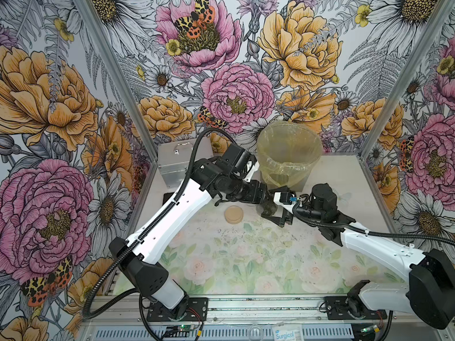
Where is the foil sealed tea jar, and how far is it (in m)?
(268, 209), 0.755 m
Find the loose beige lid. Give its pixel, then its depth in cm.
(233, 214), 99.6 cm
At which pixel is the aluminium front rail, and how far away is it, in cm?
(124, 309), 77.0 cm
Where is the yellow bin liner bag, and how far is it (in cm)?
(288, 150), 102.3 cm
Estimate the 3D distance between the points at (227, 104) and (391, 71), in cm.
71.7
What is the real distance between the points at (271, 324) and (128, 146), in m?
0.941
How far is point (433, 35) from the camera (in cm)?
78.6
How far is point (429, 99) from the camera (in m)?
0.821
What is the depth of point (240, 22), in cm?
79.1
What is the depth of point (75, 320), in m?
0.706
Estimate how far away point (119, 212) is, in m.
0.945
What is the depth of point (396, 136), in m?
1.003
